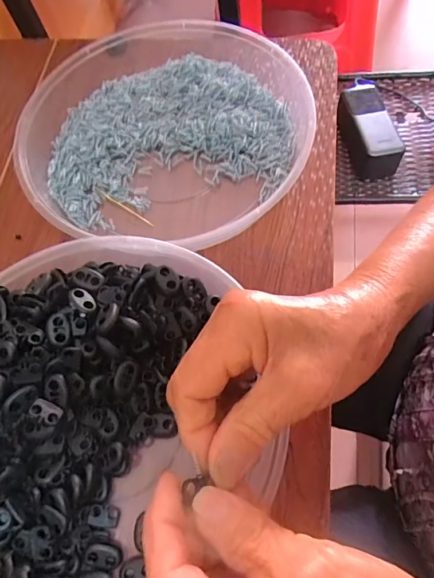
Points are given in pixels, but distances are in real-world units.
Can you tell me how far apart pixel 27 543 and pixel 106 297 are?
0.477 ft

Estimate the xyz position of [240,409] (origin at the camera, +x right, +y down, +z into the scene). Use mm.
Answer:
(10, 53, 186)

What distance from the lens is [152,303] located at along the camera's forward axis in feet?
0.940

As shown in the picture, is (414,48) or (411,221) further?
(414,48)

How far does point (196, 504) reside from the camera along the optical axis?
0.570 feet

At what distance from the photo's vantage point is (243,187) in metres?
0.356

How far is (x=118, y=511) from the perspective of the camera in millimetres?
257

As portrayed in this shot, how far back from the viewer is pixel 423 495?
0.288 m

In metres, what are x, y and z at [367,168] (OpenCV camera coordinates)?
(0.212, -0.169, 0.598)

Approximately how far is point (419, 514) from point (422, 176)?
1.518 ft

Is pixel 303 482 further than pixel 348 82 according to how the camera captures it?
No

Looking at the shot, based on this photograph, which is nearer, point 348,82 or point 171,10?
point 348,82

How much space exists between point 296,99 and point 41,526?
0.371 m

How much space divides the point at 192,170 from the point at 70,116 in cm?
13.1

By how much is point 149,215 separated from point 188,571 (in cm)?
26.3

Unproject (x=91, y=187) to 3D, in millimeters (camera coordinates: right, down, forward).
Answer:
(-104, -85, 365)

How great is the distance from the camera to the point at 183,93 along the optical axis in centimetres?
39.9

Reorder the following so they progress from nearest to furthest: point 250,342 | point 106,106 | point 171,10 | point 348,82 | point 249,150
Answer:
point 250,342, point 249,150, point 106,106, point 348,82, point 171,10

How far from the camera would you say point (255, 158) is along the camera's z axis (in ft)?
1.175

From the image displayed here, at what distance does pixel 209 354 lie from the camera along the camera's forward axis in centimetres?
18.0

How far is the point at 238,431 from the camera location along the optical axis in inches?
7.26

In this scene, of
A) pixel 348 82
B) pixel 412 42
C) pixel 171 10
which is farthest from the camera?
pixel 412 42

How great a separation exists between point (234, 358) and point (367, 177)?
507mm
